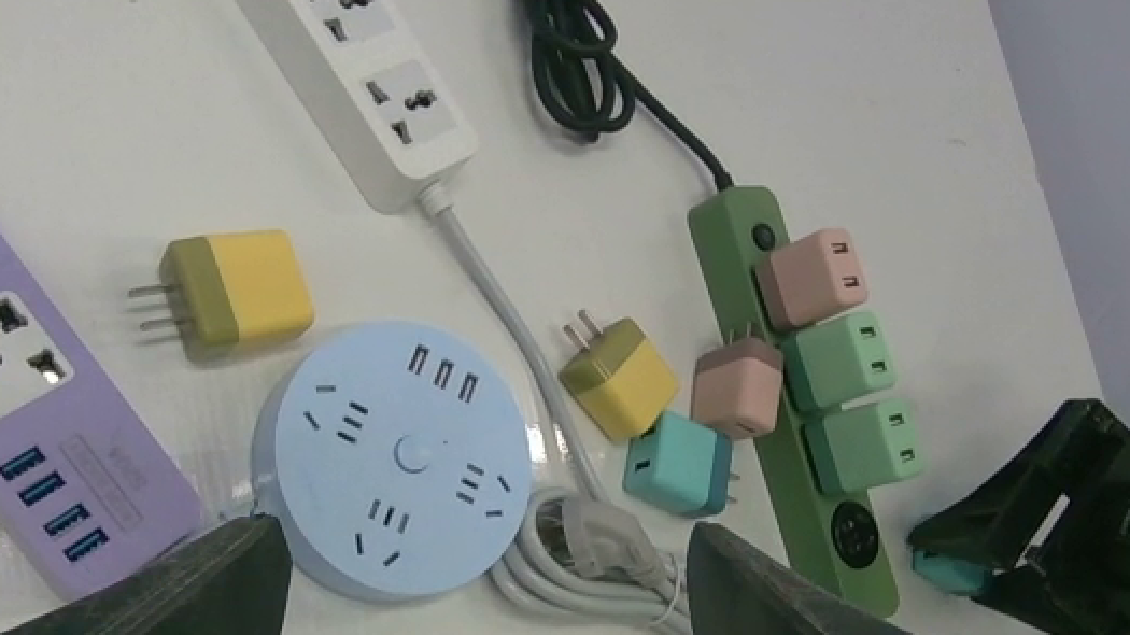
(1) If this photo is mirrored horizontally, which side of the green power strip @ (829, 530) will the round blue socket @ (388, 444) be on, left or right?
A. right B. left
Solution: A
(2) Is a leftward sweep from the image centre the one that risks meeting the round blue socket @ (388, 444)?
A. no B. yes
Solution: B
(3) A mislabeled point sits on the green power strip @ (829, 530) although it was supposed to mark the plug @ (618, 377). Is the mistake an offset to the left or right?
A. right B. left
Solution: A
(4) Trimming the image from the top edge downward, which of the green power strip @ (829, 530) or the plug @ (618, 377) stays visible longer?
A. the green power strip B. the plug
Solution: A
